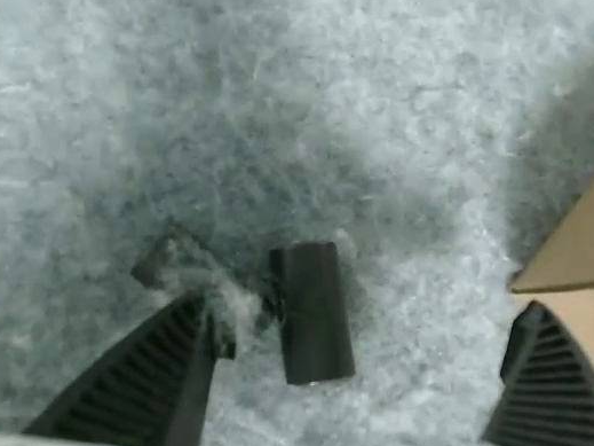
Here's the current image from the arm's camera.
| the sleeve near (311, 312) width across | 17 mm |
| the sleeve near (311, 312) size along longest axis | 32 mm |
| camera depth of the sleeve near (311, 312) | 124 mm |
